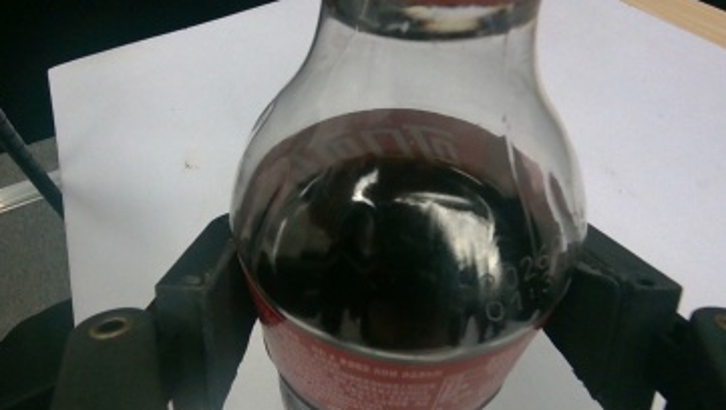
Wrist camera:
| camera depth of the spot at (471,171) | 2.6 inches |
| Euclidean the spot at (594,346)–the spot at (471,171) | 1.8 inches |
| the spot at (552,300) observed depth | 3.0 inches |
